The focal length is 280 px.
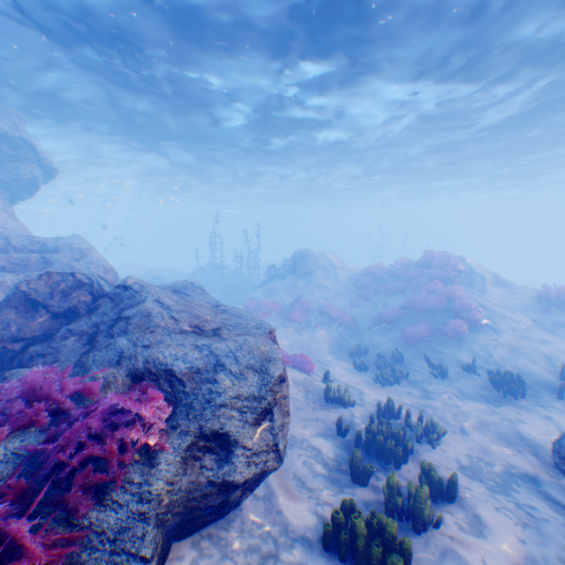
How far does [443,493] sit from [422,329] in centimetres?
971

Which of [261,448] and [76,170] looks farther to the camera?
[76,170]

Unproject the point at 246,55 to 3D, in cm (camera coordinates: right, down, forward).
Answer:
(-148, -943, 1172)

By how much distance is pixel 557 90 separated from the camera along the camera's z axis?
14234 mm

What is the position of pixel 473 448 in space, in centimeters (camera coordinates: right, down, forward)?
(483, 419, 714)

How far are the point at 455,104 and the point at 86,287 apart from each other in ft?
64.2

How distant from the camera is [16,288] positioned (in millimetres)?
6629

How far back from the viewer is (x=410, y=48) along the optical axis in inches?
444

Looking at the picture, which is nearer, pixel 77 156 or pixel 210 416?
pixel 210 416

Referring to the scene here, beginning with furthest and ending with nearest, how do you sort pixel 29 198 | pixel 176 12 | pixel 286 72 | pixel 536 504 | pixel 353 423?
pixel 29 198, pixel 286 72, pixel 176 12, pixel 353 423, pixel 536 504

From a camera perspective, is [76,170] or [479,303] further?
[76,170]

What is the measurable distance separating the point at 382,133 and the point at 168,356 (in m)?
20.9

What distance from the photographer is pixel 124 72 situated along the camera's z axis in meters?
12.9

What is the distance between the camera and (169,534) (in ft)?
11.4

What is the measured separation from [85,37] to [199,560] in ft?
52.7

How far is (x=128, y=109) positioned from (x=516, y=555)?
22.4m

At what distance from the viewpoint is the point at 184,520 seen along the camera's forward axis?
3641 mm

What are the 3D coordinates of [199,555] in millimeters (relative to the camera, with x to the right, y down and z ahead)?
(-1051, 3478, 3596)

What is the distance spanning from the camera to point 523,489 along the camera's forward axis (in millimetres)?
5754

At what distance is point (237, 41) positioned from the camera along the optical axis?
11.0 m

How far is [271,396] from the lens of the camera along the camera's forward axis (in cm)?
480

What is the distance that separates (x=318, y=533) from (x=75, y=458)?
366cm

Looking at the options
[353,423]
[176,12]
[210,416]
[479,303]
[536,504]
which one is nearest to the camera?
[210,416]
